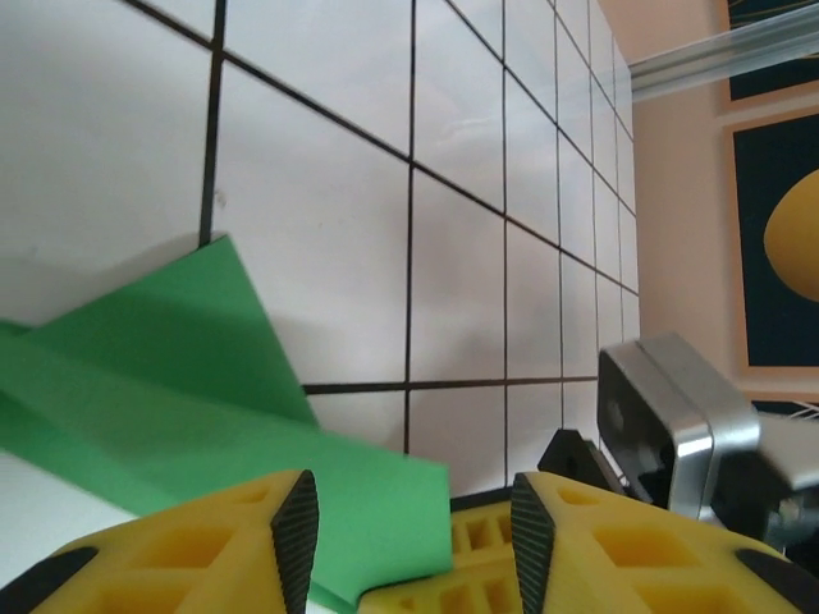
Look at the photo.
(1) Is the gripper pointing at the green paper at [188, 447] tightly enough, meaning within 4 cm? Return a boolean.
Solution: False
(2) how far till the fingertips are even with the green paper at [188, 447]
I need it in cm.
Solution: Approximately 3.0 cm.
